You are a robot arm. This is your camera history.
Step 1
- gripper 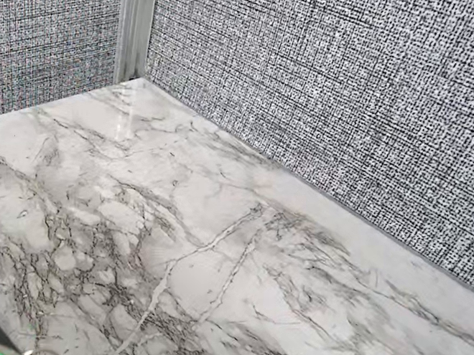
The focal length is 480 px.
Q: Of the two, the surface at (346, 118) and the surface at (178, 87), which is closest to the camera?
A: The surface at (346, 118)
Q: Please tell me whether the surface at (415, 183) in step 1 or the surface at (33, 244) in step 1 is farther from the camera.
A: The surface at (415, 183) in step 1
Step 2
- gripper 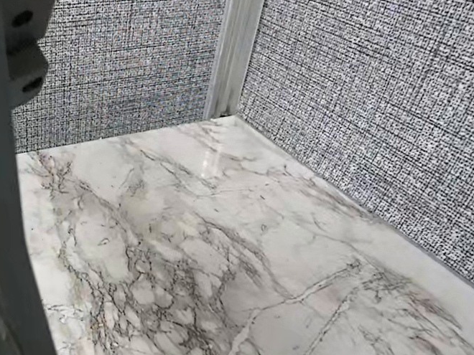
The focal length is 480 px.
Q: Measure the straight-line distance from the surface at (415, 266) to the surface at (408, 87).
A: Approx. 20.4 centimeters
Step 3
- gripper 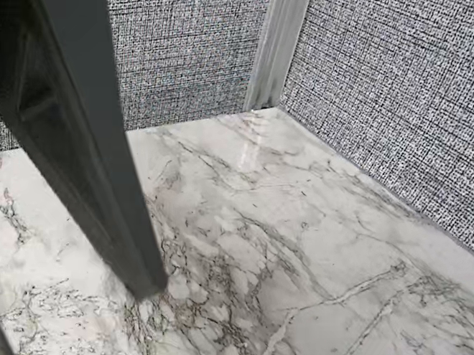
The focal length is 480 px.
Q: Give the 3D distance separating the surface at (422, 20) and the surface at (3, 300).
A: Approx. 59.0 centimeters
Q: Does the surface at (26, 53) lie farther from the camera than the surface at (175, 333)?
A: No
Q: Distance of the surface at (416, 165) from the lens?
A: Approx. 73.5 centimeters
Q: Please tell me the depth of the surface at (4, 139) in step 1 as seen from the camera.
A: Approx. 59.5 centimeters
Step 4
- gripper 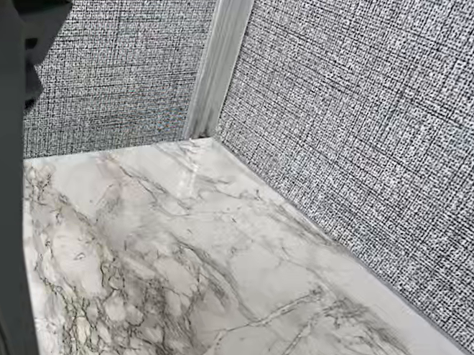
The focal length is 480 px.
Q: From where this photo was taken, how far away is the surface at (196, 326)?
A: Approx. 50.7 centimeters
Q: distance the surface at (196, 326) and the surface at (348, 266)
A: Approx. 24.7 centimeters
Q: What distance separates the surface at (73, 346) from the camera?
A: Approx. 43.0 centimeters
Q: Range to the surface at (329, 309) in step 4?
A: Approx. 60.0 centimeters
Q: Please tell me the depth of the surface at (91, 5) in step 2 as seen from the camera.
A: Approx. 68.1 centimeters
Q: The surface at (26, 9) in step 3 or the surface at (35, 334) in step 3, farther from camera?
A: The surface at (35, 334) in step 3
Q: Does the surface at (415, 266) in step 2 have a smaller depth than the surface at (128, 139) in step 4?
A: Yes
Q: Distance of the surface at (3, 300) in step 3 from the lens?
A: Approx. 41.9 centimeters
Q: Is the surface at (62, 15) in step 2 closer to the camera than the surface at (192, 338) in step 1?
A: No
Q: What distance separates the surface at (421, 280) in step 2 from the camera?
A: Approx. 61.1 centimeters
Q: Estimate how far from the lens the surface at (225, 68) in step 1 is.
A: Approx. 76.8 centimeters
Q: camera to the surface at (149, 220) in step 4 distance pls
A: Approx. 63.0 centimeters
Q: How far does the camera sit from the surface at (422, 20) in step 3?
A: Approx. 70.9 centimeters
